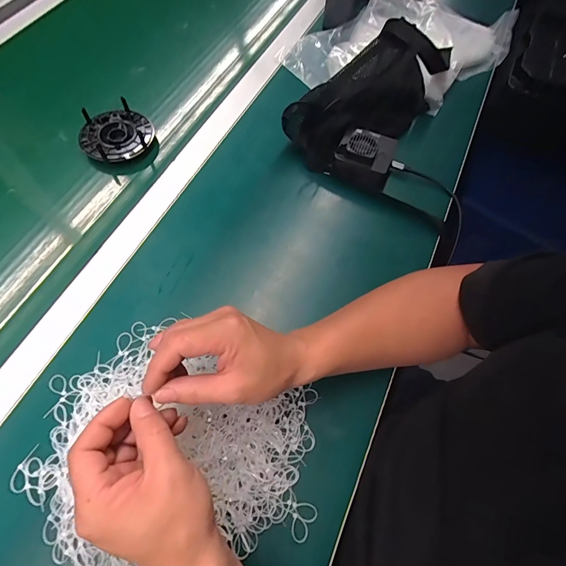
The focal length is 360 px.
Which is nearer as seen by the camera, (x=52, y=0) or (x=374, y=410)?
(x=374, y=410)

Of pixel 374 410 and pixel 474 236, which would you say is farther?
pixel 474 236

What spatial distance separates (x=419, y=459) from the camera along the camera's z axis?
32.3 cm

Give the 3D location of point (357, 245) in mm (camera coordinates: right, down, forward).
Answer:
(95, -48, 458)

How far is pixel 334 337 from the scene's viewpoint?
13.05 inches

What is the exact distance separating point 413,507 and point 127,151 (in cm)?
52.9

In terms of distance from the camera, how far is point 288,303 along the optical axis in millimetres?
430

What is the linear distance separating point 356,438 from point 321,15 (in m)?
0.63

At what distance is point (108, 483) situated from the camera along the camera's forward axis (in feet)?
0.76

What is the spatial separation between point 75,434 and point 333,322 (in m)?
0.27

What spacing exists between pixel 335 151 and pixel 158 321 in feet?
1.04

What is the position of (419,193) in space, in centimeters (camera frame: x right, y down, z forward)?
(19.7, -12.9, 51.8)

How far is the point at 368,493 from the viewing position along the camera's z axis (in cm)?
34.7

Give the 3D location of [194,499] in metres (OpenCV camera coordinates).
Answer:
(-0.060, 0.146, 0.242)

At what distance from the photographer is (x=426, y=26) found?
0.55 metres

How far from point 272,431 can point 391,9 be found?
0.63 meters

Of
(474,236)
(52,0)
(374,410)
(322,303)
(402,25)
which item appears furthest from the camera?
(474,236)

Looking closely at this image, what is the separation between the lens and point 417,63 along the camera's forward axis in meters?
0.48

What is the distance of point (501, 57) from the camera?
2.133 feet

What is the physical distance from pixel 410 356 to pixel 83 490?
0.29m

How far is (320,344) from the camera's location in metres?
0.33

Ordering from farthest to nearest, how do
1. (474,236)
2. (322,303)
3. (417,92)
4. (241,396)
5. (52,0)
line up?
1. (474,236)
2. (52,0)
3. (417,92)
4. (322,303)
5. (241,396)

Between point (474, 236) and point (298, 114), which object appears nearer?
point (298, 114)
